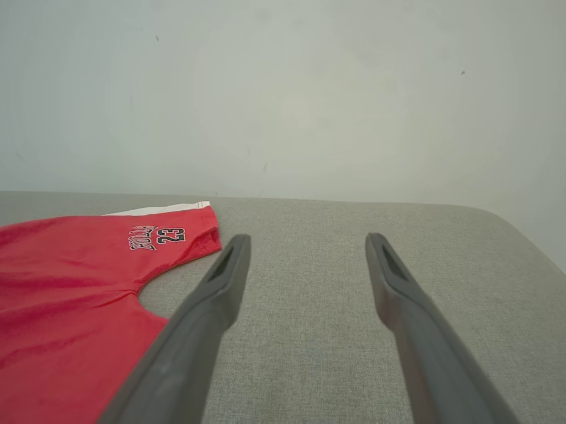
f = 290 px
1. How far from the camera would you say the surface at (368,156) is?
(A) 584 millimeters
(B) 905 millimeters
(A)
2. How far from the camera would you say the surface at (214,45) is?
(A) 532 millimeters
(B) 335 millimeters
(A)
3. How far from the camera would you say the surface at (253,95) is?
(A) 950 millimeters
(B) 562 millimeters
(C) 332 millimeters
(B)
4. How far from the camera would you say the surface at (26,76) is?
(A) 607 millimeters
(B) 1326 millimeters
(A)
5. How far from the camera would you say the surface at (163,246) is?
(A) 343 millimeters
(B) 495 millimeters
(A)
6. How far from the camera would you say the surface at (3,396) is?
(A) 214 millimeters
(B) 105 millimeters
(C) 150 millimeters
(A)
